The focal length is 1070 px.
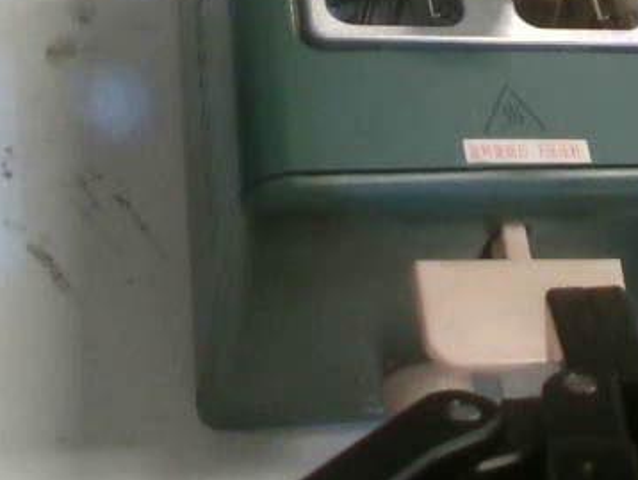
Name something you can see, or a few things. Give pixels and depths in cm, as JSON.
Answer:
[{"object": "lever", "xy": [492, 309], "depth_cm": 24.6}, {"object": "toaster", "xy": [362, 138], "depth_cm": 24.1}]

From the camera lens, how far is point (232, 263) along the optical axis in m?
0.26

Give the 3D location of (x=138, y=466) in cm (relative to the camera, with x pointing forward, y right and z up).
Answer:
(36.0, -5.8, -7.3)

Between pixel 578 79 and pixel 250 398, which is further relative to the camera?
pixel 250 398

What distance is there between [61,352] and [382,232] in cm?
16.6

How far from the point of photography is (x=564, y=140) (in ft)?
0.82

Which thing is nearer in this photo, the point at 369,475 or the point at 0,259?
the point at 369,475

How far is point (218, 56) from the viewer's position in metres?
0.28

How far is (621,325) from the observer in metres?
0.16

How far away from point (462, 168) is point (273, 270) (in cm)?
5.2

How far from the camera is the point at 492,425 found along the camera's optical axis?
0.13 meters

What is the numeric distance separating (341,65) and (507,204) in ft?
0.17

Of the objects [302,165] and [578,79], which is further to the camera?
[578,79]

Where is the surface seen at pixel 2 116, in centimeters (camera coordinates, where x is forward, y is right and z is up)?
(41.4, -11.8, 4.7)

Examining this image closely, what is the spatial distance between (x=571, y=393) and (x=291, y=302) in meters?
0.15

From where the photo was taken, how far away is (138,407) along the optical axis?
14.54 inches

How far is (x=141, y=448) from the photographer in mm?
363

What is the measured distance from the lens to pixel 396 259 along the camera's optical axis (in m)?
0.26
